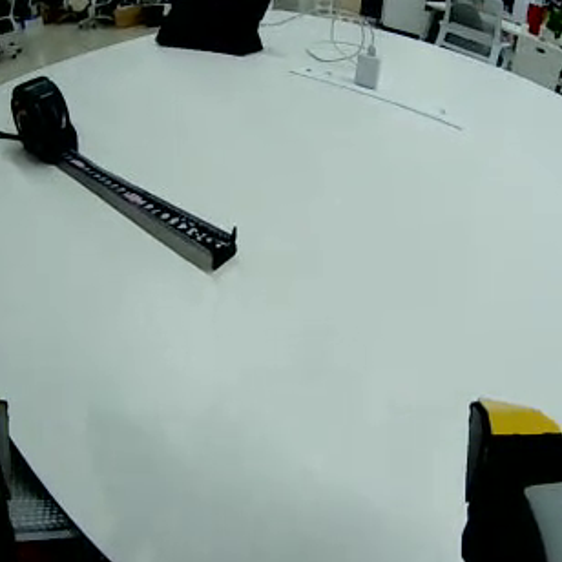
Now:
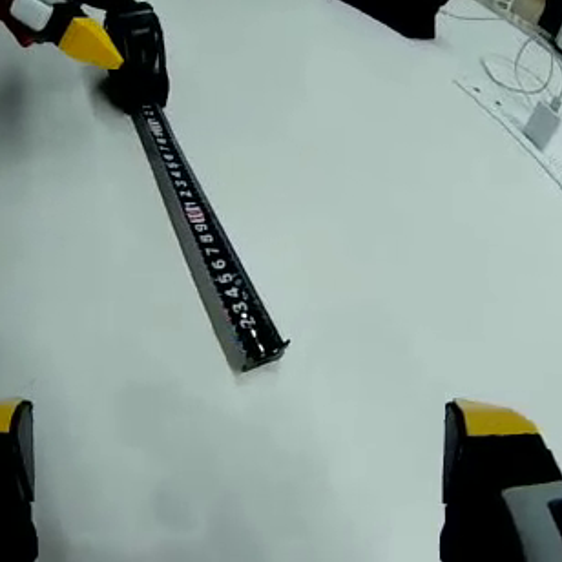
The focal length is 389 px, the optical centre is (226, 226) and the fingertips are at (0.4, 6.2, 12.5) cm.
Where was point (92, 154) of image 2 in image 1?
[34, 197]
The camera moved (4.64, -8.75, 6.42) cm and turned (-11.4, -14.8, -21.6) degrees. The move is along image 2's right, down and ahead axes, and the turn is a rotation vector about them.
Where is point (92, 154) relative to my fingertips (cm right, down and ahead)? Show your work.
Same point in image 1: (34, 197)
Lens distortion: too large to triangulate
Depth ≈ 28.9 cm
Right of the camera ≈ -10.6 cm
Down from the camera ≈ -5.7 cm
Offset = (right, down, depth) − fingertips = (-10.6, -5.7, 28.9) − (0.4, 6.2, 12.5) = (-11.0, -11.9, 16.4) cm
Between the fingers? no
